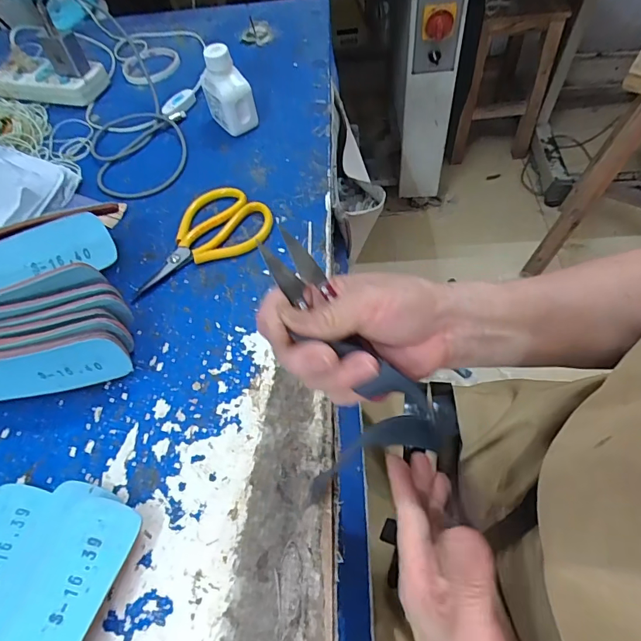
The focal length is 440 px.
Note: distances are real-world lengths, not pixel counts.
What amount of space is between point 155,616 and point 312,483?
0.444ft

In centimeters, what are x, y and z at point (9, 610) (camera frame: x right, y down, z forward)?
(-19.8, 18.5, 27.8)

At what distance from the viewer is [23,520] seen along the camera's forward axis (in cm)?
32.8

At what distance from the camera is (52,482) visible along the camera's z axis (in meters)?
0.351

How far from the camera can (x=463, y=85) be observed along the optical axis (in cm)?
129.0

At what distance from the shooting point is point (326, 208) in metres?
0.489

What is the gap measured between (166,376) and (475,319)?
270 millimetres

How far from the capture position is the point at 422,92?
1059 mm

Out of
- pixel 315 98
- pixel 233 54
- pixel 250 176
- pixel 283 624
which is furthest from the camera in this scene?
pixel 233 54

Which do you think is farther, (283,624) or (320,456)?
(320,456)

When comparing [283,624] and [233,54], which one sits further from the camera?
[233,54]

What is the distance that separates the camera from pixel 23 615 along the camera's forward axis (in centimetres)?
27.7

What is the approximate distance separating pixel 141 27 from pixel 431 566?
33.66 inches

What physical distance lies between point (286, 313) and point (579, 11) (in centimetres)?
138.9

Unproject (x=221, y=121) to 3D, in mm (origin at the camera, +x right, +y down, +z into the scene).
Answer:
(-128, -257, 565)

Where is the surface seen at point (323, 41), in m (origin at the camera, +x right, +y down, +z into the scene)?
(0.005, -0.418, 0.654)

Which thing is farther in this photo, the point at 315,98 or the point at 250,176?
the point at 315,98

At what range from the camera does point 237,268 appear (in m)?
0.452

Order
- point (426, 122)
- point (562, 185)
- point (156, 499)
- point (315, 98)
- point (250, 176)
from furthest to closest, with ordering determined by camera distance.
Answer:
1. point (562, 185)
2. point (426, 122)
3. point (315, 98)
4. point (250, 176)
5. point (156, 499)

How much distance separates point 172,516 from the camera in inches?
13.02

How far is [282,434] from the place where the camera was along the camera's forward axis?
14.06 inches

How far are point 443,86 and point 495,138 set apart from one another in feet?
1.713

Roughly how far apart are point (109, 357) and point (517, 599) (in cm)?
38.9
